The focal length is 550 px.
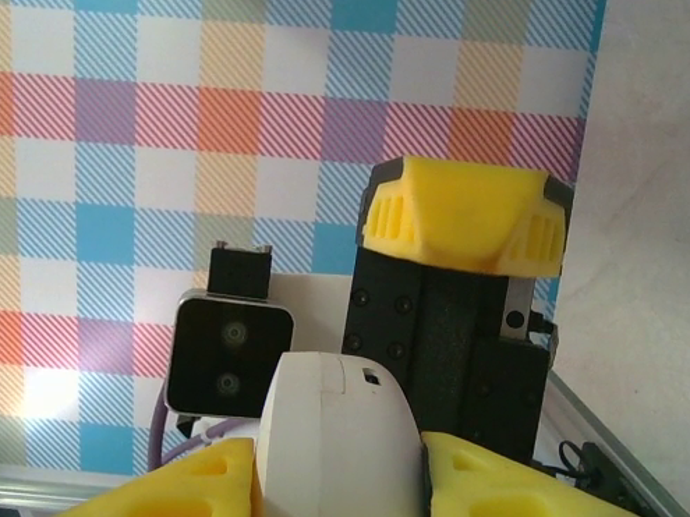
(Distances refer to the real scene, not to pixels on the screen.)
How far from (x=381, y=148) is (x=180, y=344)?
617 millimetres

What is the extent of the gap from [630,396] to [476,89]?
431 millimetres

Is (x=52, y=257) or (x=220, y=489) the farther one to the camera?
(x=52, y=257)

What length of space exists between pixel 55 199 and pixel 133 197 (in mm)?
117

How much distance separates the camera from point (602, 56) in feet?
2.209

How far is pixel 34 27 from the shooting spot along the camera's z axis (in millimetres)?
735

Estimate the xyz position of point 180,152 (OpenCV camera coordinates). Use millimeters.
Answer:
(-233, -150, 768)

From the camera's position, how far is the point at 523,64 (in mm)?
744

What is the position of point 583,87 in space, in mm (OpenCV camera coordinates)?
(323, -232, 750)

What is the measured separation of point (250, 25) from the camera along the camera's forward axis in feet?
2.410

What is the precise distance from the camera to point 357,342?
0.186 m

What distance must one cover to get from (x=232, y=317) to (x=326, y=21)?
2.106 ft

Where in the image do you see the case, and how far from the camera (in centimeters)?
(342,471), 7.2 centimeters

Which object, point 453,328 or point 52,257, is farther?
point 52,257

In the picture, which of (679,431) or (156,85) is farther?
(156,85)

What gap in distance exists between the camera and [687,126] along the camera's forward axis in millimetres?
497

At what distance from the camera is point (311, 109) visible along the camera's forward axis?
0.755 m

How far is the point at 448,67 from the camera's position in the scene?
745mm
